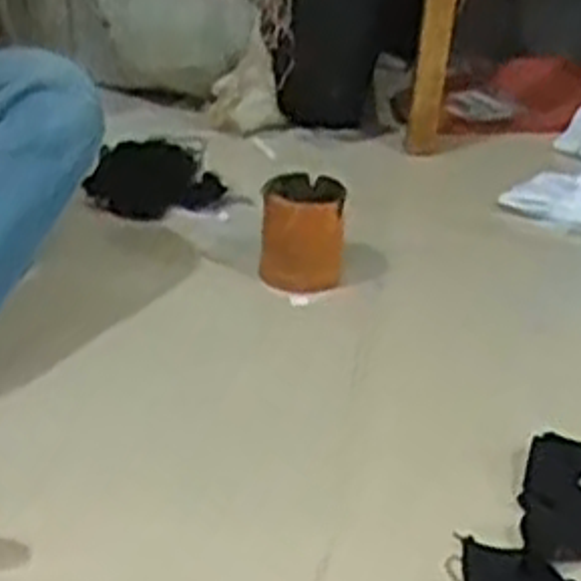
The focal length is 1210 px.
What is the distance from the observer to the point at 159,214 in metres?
1.28

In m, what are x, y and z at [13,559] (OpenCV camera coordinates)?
(-0.195, 0.190, 0.828)

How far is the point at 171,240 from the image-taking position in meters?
1.27

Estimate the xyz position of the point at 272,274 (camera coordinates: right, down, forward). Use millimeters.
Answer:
(-18, -15, 1156)

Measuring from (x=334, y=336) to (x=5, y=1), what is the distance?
691mm

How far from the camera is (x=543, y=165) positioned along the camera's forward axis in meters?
1.37

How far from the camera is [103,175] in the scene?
1.28 meters

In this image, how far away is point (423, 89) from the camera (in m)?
1.45

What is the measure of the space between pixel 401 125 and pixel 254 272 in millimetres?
442

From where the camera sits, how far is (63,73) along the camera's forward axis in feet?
3.35

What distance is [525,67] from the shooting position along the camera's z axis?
1688 mm

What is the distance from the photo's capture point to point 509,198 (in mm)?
1328

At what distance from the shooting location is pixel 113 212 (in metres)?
1.29

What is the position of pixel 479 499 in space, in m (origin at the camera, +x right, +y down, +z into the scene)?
(0.139, 0.156, 0.910)

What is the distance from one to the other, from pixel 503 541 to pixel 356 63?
0.87m
